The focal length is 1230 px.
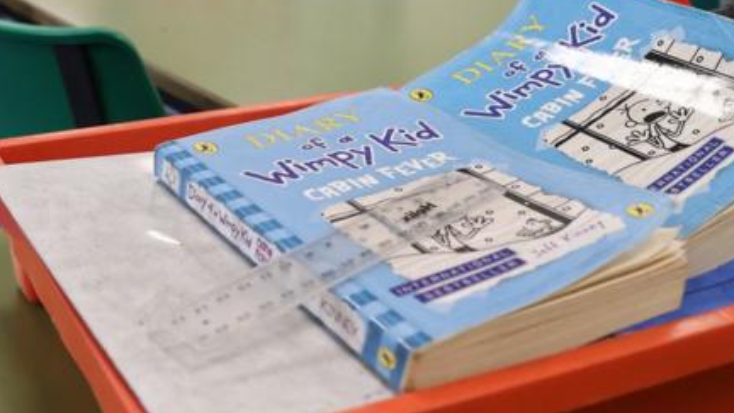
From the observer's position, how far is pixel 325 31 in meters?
1.53

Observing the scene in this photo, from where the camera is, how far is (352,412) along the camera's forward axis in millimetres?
494

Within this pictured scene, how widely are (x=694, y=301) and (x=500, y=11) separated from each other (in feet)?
3.59

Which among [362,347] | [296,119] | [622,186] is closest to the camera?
[362,347]

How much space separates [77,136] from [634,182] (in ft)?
1.09

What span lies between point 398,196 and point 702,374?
0.17 meters

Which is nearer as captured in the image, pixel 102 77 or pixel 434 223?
pixel 434 223

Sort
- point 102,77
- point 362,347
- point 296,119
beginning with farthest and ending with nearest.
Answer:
point 102,77, point 296,119, point 362,347

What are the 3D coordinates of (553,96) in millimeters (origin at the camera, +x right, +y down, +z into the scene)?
(106, -64, 719)

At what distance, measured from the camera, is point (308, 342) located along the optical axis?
0.55m

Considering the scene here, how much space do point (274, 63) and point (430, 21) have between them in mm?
288

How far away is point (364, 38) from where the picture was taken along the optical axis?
4.92 feet

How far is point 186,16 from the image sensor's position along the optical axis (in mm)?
1609

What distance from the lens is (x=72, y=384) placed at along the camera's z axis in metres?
0.67

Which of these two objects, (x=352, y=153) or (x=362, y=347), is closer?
(x=362, y=347)

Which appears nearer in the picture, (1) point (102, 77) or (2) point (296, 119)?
(2) point (296, 119)

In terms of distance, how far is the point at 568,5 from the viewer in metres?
0.76

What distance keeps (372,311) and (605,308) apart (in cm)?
10

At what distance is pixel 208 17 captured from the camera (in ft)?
5.25

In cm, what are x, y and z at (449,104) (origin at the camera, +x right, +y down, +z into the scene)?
(5, -6, 74)

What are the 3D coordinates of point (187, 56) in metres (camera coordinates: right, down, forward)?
(-0.21, -0.17, 1.41)

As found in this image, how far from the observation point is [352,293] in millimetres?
555

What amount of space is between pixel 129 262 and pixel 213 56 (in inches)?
32.7
